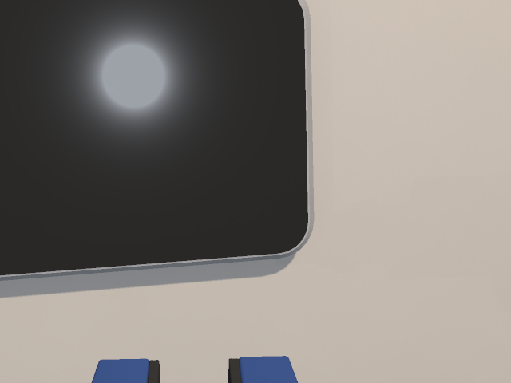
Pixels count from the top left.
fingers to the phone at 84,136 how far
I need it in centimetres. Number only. 6.2
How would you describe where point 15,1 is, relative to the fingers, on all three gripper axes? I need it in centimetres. 4.0 left, 6.5 up and 5.1 forward
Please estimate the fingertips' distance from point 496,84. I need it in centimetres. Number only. 11.0
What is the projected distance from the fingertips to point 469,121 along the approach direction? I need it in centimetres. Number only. 5.9
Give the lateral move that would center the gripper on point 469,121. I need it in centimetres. 7.4 right
